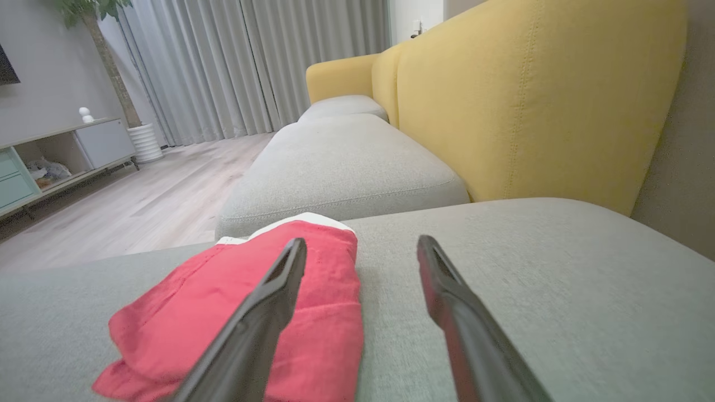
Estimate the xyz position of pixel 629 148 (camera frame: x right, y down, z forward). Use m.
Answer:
(0.485, -0.134, 0.472)

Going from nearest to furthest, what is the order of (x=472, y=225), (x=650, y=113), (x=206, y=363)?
(x=206, y=363), (x=472, y=225), (x=650, y=113)

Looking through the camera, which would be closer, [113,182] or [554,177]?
[554,177]

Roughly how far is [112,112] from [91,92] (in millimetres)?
244

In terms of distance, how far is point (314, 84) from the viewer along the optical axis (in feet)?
8.46

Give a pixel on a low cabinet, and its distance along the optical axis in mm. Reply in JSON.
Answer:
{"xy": [62, 151], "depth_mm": 1998}

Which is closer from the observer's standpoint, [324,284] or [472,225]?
[324,284]

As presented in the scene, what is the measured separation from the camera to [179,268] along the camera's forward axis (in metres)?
0.25

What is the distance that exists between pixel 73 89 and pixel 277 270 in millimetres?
3527

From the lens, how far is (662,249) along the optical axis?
274 millimetres

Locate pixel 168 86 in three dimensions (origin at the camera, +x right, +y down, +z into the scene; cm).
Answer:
(-222.7, -161.9, 317.7)

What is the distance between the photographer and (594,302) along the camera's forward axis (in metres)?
0.22

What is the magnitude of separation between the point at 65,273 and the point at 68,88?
3.08 metres

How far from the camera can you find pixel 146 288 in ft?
0.98

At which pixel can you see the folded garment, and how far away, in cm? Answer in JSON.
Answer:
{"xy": [201, 305], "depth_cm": 20.0}

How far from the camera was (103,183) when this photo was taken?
7.632 ft

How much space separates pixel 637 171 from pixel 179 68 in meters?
4.04

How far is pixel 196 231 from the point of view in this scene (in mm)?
1271

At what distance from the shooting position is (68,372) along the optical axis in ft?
0.68
